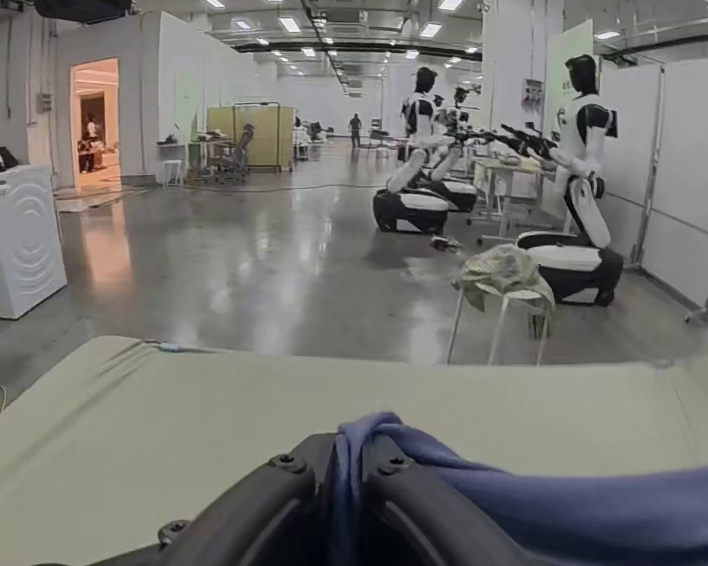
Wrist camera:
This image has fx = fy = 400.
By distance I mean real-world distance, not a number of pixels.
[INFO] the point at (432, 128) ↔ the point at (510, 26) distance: 3.08 meters
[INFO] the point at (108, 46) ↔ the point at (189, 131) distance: 2.29 meters
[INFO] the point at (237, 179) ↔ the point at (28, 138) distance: 3.91 meters
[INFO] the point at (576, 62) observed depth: 1.96 meters
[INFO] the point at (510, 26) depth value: 4.76 meters
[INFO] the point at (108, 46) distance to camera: 5.32 meters
